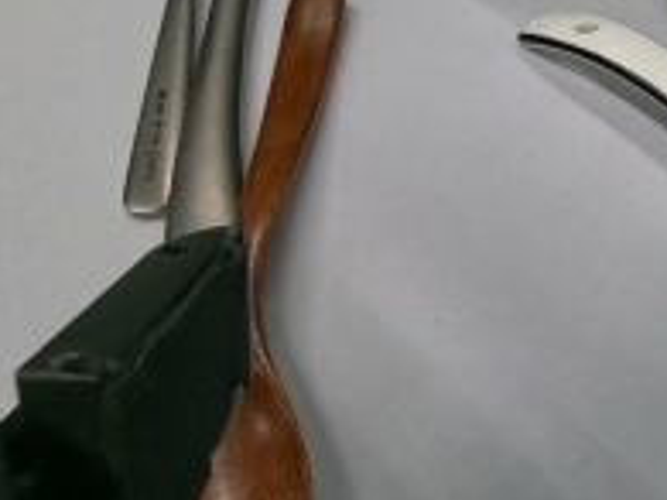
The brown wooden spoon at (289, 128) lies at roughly 17.7 cm from the camera.
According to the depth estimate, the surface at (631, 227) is 15.2 cm from the camera.
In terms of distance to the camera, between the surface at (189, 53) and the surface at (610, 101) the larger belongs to the surface at (189, 53).
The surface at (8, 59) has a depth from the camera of 21.9 cm.
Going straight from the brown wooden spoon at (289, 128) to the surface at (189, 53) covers 4.6 cm.
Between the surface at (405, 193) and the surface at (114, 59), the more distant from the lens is the surface at (114, 59).
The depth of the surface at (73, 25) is 22.4 cm.
